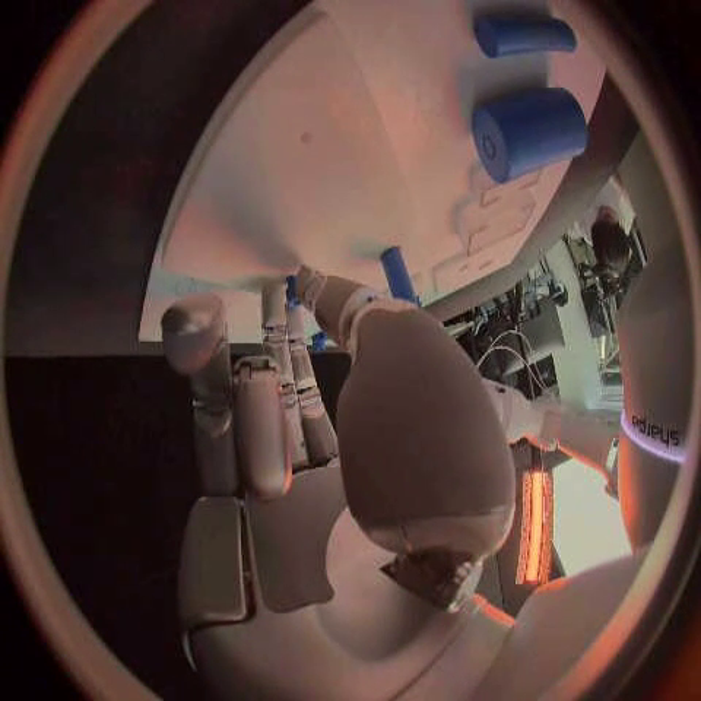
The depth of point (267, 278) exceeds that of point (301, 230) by 1.1 inches.
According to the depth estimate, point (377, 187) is 3.7 inches from the camera.
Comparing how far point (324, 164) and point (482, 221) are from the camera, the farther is point (482, 221).
